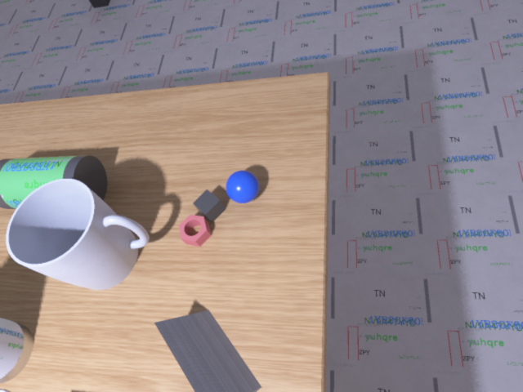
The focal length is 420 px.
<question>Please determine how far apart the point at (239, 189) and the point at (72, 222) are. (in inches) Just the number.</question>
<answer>8</answer>
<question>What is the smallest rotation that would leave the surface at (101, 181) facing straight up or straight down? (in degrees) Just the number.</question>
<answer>90</answer>
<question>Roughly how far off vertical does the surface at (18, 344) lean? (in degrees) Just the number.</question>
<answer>0</answer>
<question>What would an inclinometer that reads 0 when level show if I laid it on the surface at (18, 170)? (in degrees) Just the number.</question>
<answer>0</answer>
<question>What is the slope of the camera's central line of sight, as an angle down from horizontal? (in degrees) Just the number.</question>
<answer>59</answer>
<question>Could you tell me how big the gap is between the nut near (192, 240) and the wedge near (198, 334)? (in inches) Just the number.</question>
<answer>3</answer>
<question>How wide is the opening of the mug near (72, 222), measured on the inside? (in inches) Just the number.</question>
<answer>4</answer>
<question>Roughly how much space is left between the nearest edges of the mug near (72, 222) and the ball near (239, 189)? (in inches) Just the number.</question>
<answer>4</answer>
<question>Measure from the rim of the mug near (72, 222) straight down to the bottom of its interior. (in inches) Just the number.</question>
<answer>4</answer>
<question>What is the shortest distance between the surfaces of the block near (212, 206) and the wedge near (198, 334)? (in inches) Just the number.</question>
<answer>4</answer>
